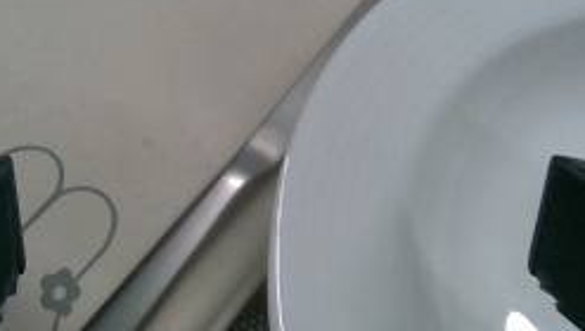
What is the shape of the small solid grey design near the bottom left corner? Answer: A flower
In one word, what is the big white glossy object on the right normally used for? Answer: Eating
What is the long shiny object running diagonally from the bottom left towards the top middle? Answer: A metal piece of cutlery
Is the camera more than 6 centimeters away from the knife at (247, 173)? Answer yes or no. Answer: Yes
